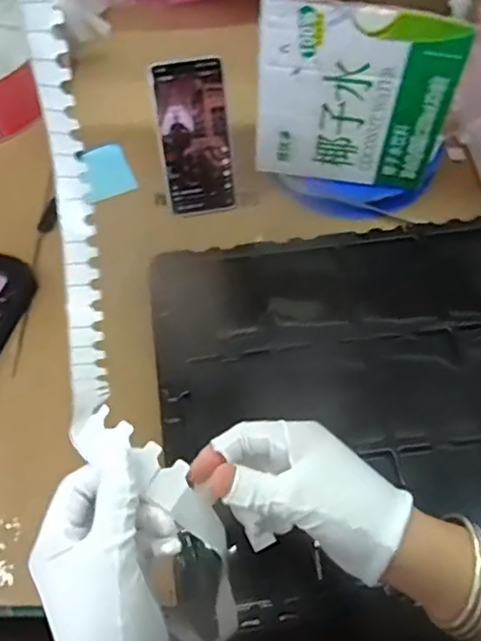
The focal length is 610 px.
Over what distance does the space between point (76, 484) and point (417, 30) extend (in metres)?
0.44

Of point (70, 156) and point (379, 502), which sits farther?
point (70, 156)

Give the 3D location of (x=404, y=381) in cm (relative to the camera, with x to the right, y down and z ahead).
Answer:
(14.4, 5.3, 53.9)

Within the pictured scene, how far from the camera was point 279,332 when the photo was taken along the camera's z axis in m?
0.57

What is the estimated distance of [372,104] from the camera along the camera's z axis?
0.58 meters

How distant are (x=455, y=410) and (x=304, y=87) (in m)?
0.33

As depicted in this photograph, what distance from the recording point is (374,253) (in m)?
0.61

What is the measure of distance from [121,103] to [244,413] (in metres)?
0.46

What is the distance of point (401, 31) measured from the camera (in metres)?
0.52

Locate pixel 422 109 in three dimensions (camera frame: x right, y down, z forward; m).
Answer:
(0.171, -0.199, 0.579)

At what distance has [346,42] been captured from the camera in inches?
21.02

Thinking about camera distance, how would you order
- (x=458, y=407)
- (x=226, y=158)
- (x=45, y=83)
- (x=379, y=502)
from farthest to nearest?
1. (x=226, y=158)
2. (x=458, y=407)
3. (x=45, y=83)
4. (x=379, y=502)

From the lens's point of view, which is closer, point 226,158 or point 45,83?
point 45,83

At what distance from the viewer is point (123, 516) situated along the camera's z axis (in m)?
0.33

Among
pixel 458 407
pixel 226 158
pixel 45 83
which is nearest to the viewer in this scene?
pixel 45 83

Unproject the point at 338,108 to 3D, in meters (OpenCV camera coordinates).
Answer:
(0.095, -0.206, 0.594)

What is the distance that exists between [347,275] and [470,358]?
136 millimetres

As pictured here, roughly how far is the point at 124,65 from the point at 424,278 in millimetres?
483

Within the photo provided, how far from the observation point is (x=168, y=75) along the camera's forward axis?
616 millimetres

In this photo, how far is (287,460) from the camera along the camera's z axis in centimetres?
36.8

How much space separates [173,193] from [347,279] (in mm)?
228

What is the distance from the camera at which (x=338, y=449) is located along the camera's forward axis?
1.222 ft

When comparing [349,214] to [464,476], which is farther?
[349,214]
